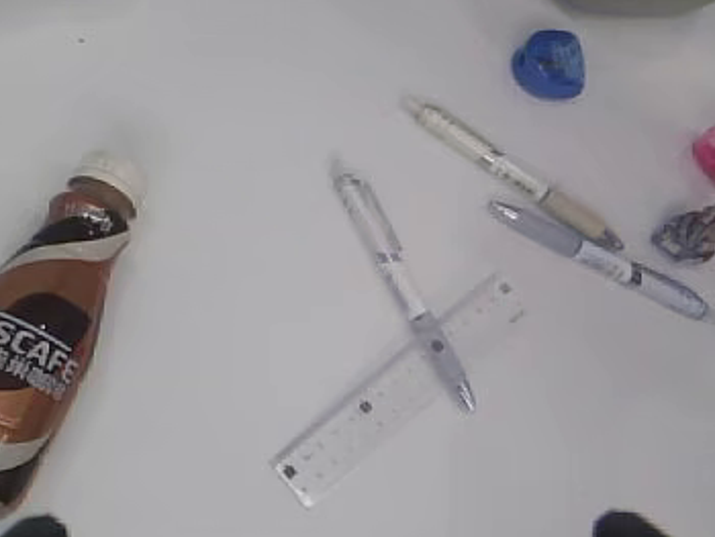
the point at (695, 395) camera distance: 22.2 inches
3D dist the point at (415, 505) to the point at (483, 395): 2.7 inches
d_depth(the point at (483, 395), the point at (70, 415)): 2.9 inches
